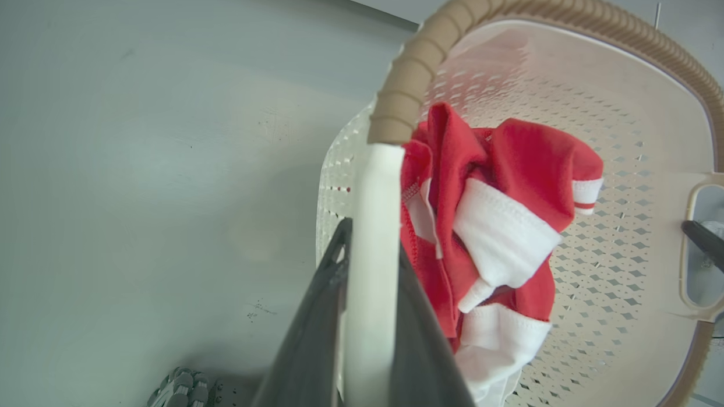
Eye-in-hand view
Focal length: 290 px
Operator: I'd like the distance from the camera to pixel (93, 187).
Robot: 29.4 centimeters.
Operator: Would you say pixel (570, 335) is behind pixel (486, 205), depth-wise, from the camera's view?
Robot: Yes.
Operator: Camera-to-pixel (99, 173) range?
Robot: 29.7 centimeters.
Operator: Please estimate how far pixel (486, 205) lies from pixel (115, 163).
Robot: 37.3 centimeters.
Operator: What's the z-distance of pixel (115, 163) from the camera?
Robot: 30.4 centimeters.
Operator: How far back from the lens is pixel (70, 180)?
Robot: 28.4 centimeters.
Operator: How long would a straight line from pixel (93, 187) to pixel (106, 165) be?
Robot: 2.7 centimeters.
